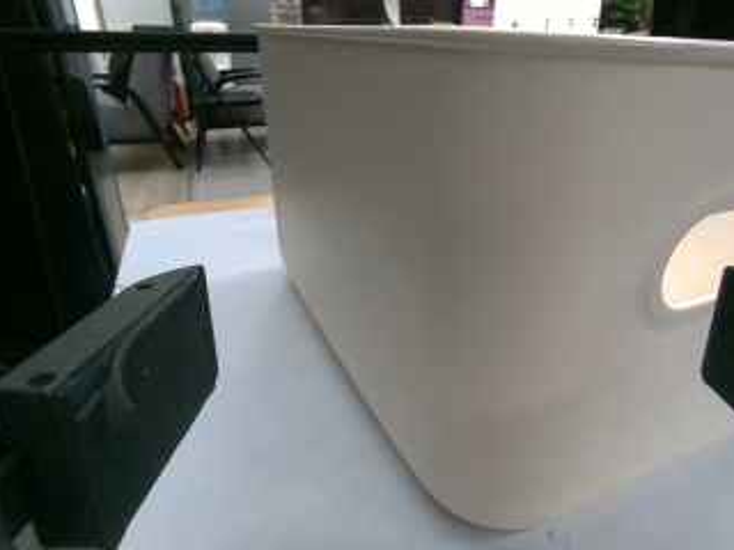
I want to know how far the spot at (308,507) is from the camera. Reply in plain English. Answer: Looking through the camera, the spot at (308,507) is about 19 centimeters away.
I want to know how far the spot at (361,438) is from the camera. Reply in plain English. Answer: Looking through the camera, the spot at (361,438) is about 22 centimeters away.
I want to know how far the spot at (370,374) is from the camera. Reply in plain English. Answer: Looking through the camera, the spot at (370,374) is about 21 centimeters away.
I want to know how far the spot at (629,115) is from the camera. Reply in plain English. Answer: Looking through the camera, the spot at (629,115) is about 10 centimeters away.
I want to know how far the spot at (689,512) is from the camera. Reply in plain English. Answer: Looking through the camera, the spot at (689,512) is about 17 centimeters away.
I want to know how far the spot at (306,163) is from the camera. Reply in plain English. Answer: Looking through the camera, the spot at (306,163) is about 23 centimeters away.
